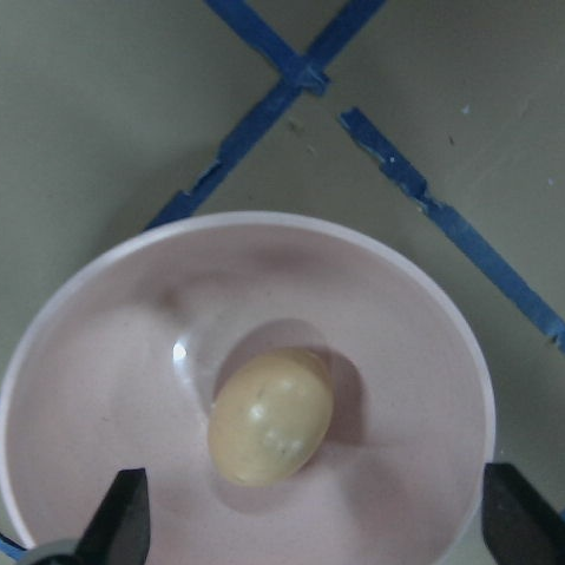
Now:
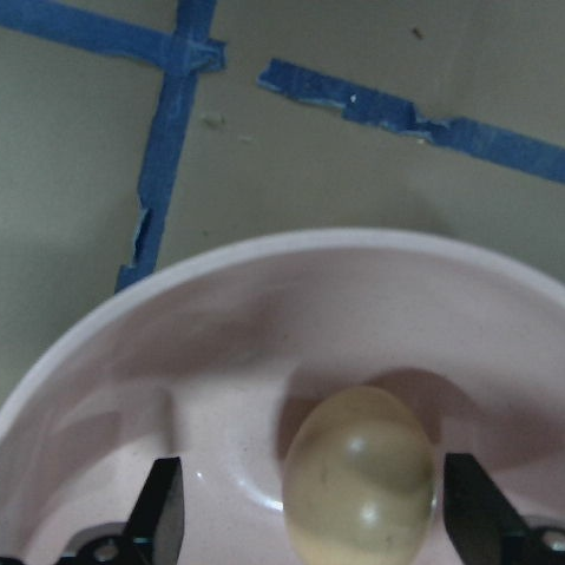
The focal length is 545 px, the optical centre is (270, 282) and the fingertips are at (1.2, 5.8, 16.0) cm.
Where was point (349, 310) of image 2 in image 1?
[321, 295]
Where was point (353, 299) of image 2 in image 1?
[327, 289]
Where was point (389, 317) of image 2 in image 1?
[344, 312]
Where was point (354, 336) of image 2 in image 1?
[314, 314]
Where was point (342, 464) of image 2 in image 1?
[276, 392]
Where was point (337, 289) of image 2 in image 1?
[321, 277]
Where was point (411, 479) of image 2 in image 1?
[312, 423]
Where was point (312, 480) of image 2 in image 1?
[250, 394]
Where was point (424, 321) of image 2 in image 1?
[365, 325]
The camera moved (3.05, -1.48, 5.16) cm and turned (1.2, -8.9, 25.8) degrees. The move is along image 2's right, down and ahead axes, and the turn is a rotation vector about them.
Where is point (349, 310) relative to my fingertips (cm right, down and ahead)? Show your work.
In image 1: (321, 295)
Lens distortion: small
Without the rotation = (321, 295) rotated by (-1.2, 8.9, -25.8) degrees = (409, 263)
Shift in x = 409 − 349 = 60 px
Pixels from centre = 409 − 270 = 139 px
Depth = (focal length × move right − pixels from centre × move ahead) ÷ shift = (545 × 3.05 − 139 × 5.16) ÷ 60 = (1662.25 − 717.24) ÷ 60 = 945.01 ÷ 60 = 15.8 cm
Right of the camera = (x − centre x) × depth ÷ focal length = (349 − 270) × 15.8 ÷ 545 = 2.3 cm
Down from the camera = (y − centre y) × depth ÷ focal length = (310 − 282) × 15.8 ÷ 545 = 0.8 cm
Offset = (right, down, depth) − fingertips = (2.3, 0.8, 15.8) − (1.2, 5.8, 16.0) = (1.1, -5.0, -0.2) cm
Between the fingers? no
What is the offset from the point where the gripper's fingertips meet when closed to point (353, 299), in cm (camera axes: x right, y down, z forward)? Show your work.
In image 1: (327, 289)
Lens distortion: small
Without the rotation = (327, 289) rotated by (-1.2, 8.9, -25.8) degrees = (412, 255)
Shift in x = 412 − 353 = 59 px
Pixels from centre = 412 − 270 = 142 px
Depth = (focal length × move right − pixels from centre × move ahead) ÷ shift = (545 × 3.05 − 142 × 5.16) ÷ 59 = (1662.25 − 732.72) ÷ 59 = 929.53 ÷ 59 = 15.8 cm
Right of the camera = (x − centre x) × depth ÷ focal length = (353 − 270) × 15.8 ÷ 545 = 2.4 cm
Down from the camera = (y − centre y) × depth ÷ focal length = (299 − 282) × 15.8 ÷ 545 = 0.5 cm
Offset = (right, down, depth) − fingertips = (2.4, 0.5, 15.8) − (1.2, 5.8, 16.0) = (1.2, -5.3, -0.2) cm
Between the fingers? no
